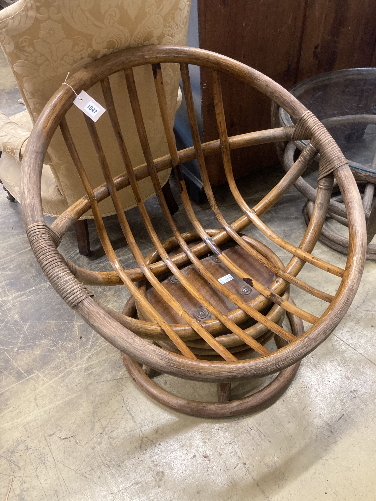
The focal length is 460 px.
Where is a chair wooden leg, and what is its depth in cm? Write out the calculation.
Pixel: (82, 236)
Endpoints: (80, 219), (85, 255)
Size in pixels = √((85 − 80)² + (255 − 219)²) = 36 px
True size ≈ 13.7 cm
Distance from the camera = focal length × true size / size in pixels = 460 × 13.7 / 36 = 175.1 cm
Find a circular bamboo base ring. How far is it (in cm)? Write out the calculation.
Pixel: (217, 408)
Endpoints: (145, 393), (291, 382)
Size in pixels = √((291 − 145)² + (393 − 382)²) = 146 px
True size ≈ 42.0 cm
Distance from the camera = focal length × true size / size in pixels = 460 × 42.0 / 146 = 132.3 cm
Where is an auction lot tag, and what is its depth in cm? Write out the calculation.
Pixel: (89, 106)
Endpoints: (77, 96), (101, 116)
Size in pixels = √((101 − 77)² + (116 − 96)²) = 31 px
True size ≈ 7.5 cm
Distance from the camera = focal length × true size / size in pixels = 460 × 7.5 / 31 = 111.3 cm
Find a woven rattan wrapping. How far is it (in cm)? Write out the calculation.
Pixel: (55, 264)
Endpoints: (31, 224), (78, 302)
Size in pixels = √((78 − 31)² + (302 − 224)²) = 91 px
True size ≈ 18.5 cm
Distance from the camera = focal length × true size / size in pixels = 460 × 18.5 / 91 = 93.5 cm
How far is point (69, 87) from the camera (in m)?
1.095
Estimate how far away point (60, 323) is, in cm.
159.6
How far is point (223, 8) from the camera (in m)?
1.550
